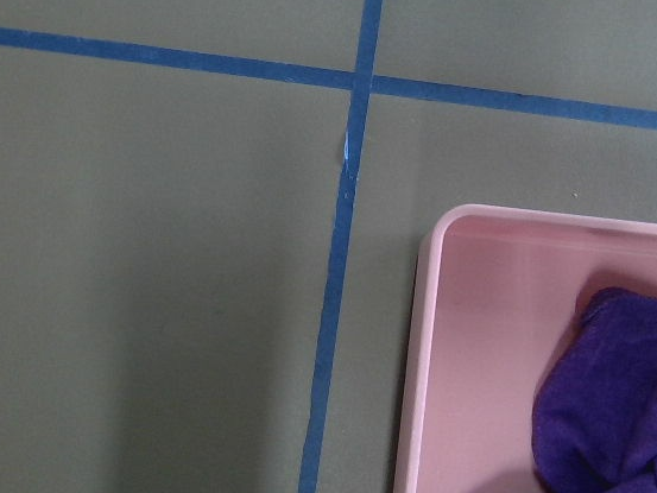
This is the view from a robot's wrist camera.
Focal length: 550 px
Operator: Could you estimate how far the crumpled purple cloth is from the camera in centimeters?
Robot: Somewhere near 29.1 cm.
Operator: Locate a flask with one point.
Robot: I don't see a flask.
